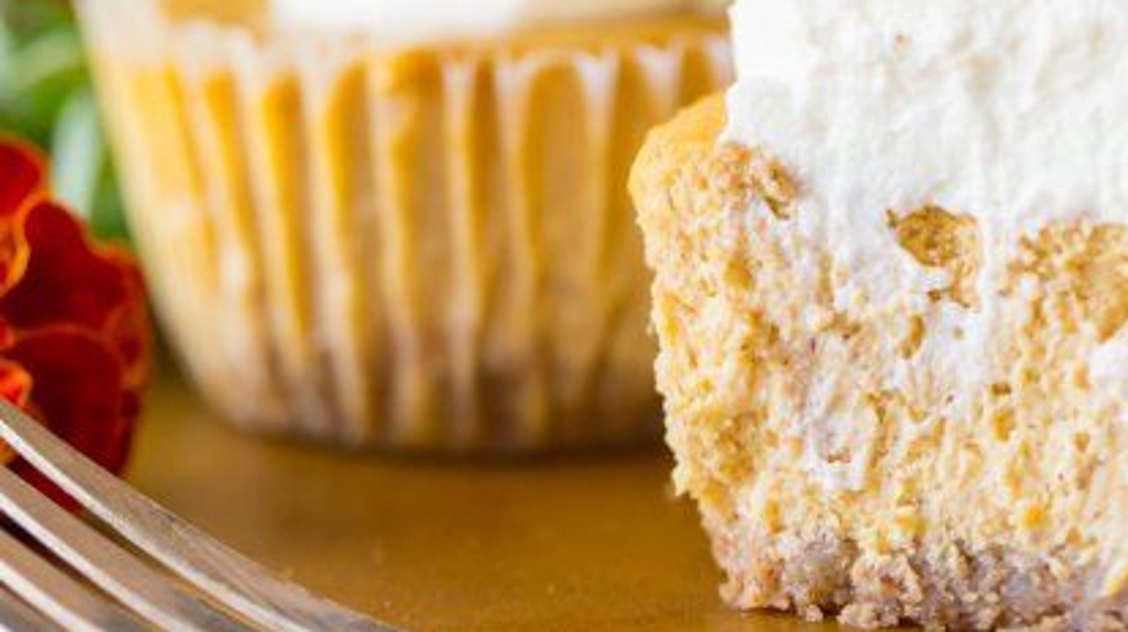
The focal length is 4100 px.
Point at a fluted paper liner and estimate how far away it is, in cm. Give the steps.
Location: (385, 205)
Edges: (91, 58), (647, 330)
Span in the image = sqrt((647 - 91)**2 + (330 - 58)**2) = 619 px
Actual span ~ 5.6 cm
Distance = focal length * actual span / span in the image = 4100 * 5.6 / 619 = 37.1 cm
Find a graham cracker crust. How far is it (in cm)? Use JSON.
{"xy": [1034, 595], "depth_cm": 30.4}
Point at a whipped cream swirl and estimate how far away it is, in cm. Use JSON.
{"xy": [1069, 31], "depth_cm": 29.6}
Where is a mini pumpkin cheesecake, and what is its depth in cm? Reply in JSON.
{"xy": [445, 72], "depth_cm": 35.9}
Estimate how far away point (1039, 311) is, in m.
0.301
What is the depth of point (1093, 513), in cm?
30.2
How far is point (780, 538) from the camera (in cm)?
31.1
